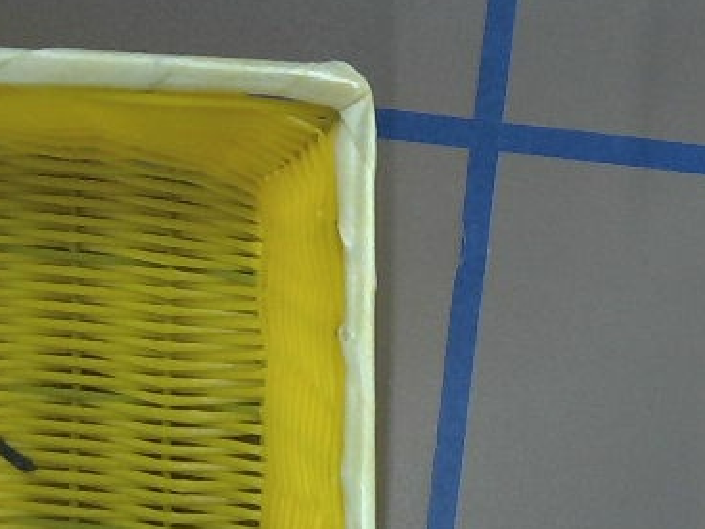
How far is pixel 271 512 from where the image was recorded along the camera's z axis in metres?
0.29

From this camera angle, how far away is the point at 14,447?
1.002ft

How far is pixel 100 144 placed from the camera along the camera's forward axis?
0.909ft

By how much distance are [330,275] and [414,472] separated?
10.5 centimetres

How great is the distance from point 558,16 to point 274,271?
129 mm

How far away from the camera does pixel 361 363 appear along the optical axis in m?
0.23

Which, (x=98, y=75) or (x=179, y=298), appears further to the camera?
(x=179, y=298)

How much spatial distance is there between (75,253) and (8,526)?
3.67 inches

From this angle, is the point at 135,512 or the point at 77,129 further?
the point at 135,512

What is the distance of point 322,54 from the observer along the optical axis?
0.981 feet

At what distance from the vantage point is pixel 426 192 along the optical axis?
302 mm

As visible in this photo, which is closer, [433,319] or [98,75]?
[98,75]

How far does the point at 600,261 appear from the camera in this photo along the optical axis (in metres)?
0.30

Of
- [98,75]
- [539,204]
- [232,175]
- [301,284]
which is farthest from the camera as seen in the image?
[539,204]

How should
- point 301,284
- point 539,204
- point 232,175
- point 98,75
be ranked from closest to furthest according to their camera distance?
1. point 98,75
2. point 301,284
3. point 232,175
4. point 539,204

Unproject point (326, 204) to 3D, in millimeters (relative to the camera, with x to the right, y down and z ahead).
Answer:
(-7, -16, 237)

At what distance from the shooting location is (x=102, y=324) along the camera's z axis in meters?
0.30

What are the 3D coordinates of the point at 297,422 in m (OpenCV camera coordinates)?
(-0.016, 0.047, 0.267)

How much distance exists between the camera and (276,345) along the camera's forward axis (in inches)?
11.04

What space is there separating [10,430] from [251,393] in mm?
79

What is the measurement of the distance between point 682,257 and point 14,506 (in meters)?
0.24

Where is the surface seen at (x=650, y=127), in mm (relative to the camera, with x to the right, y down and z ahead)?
(103, -48, 296)

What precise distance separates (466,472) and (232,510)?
8.0 centimetres
